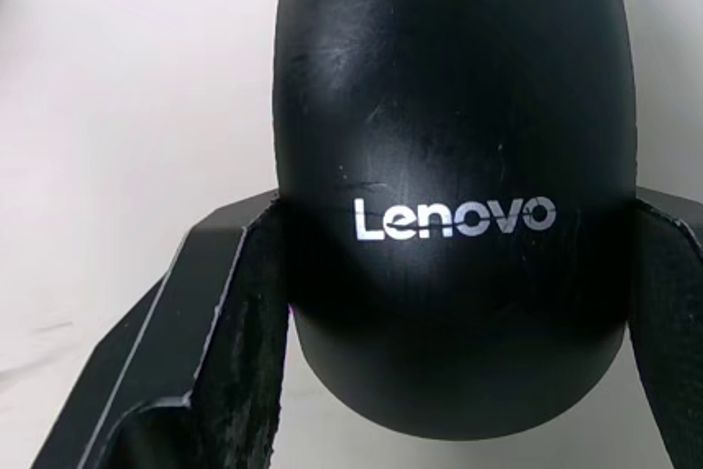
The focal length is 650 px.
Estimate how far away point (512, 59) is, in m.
0.083
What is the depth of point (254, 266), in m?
0.075
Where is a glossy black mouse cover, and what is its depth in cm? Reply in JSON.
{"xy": [454, 79], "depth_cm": 8.2}
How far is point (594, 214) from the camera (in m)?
0.082
